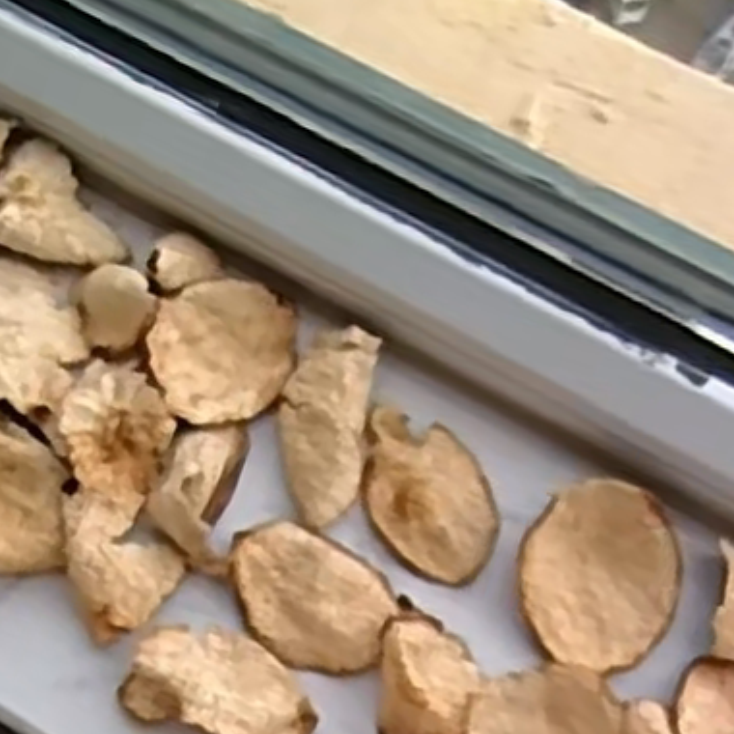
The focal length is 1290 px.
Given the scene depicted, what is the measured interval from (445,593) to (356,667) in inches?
1.35

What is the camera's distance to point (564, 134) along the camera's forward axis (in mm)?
461

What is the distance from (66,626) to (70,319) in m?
0.09

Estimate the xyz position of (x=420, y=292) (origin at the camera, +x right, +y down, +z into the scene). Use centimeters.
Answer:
(1.5, -2.2, 38.1)

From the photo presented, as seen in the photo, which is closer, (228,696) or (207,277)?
(228,696)

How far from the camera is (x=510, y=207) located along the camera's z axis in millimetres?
374

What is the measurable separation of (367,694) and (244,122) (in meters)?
0.17

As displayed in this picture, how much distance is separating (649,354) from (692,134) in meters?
0.14

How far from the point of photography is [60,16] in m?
0.40

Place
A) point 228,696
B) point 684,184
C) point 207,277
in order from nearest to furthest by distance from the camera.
1. point 228,696
2. point 207,277
3. point 684,184

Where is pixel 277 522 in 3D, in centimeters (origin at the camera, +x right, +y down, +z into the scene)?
(-2.6, 4.5, 37.4)

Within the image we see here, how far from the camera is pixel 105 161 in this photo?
0.40 meters

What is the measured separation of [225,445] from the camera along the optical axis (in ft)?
1.25

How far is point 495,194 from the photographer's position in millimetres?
375

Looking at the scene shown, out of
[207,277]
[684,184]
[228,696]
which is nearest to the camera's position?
[228,696]

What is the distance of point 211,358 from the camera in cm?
39.2

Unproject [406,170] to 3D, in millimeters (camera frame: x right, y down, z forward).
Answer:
(11, -56, 379)

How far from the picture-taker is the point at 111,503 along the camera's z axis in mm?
361

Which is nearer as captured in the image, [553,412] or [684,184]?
[553,412]

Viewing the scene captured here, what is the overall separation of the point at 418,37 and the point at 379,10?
17 mm

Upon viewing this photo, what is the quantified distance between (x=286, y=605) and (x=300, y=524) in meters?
0.02

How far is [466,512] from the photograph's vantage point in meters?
0.38
